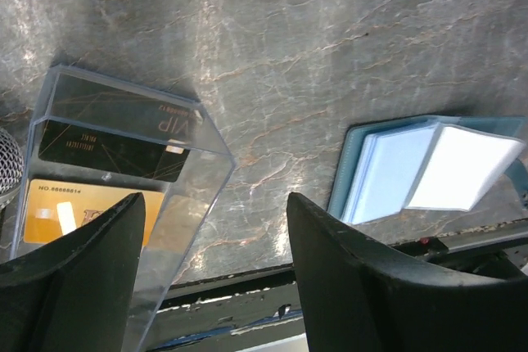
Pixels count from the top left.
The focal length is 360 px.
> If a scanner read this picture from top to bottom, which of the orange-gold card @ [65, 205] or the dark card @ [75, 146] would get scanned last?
The orange-gold card
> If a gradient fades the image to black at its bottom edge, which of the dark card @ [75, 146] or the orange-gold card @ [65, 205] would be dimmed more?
The orange-gold card
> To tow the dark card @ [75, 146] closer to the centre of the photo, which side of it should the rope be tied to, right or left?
Right
